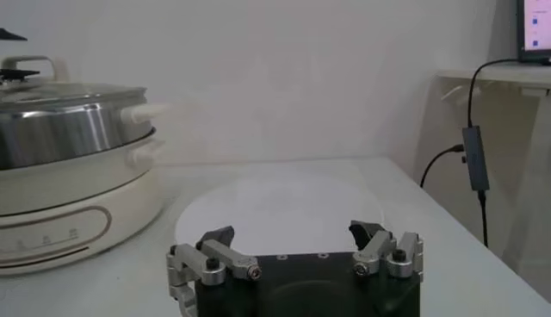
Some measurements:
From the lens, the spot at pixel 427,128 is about seventy-three centimetres away.
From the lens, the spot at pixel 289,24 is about sixty-five centimetres away.
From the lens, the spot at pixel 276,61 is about sixty-seven centimetres away.
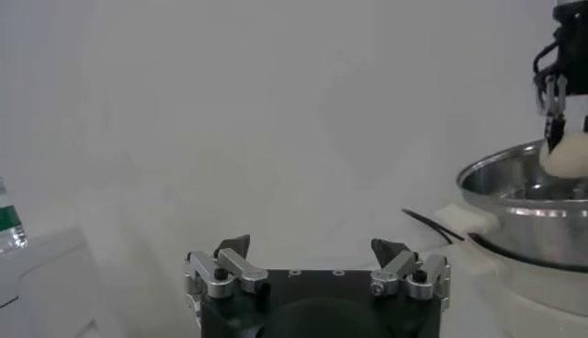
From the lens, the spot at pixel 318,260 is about seventy-three centimetres away.
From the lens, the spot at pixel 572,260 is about twenty-nine centimetres away.
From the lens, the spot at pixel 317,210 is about seventy-one centimetres away.
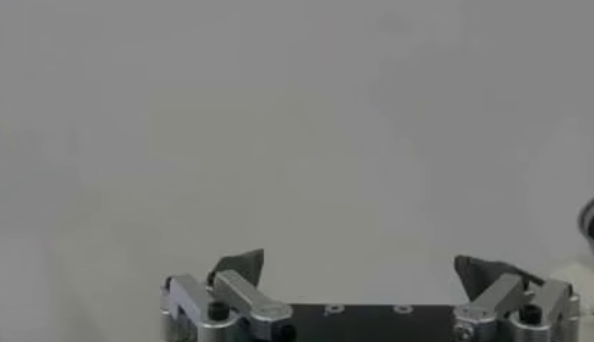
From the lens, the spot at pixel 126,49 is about seventy-two centimetres away.
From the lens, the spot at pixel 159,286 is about seventy-five centimetres away.
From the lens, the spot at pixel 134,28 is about seventy-two centimetres away.
